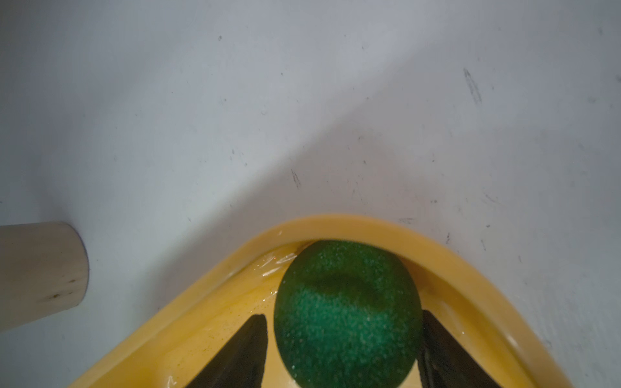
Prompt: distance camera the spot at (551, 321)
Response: 98 mm.

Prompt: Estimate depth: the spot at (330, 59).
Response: 123 mm.

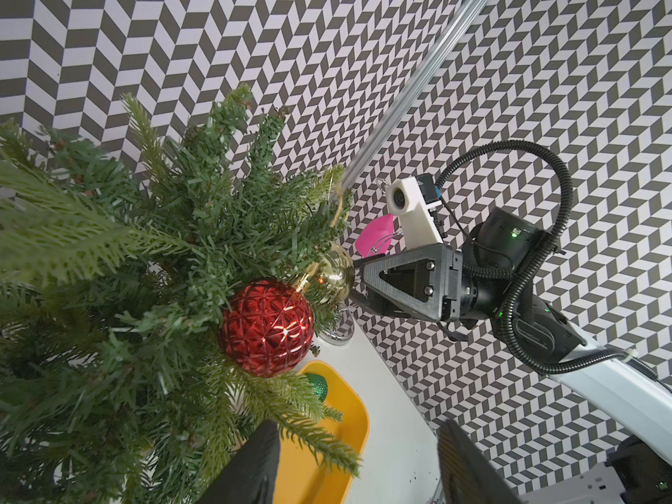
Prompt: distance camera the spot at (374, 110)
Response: 720 mm.

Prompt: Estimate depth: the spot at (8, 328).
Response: 164 mm.

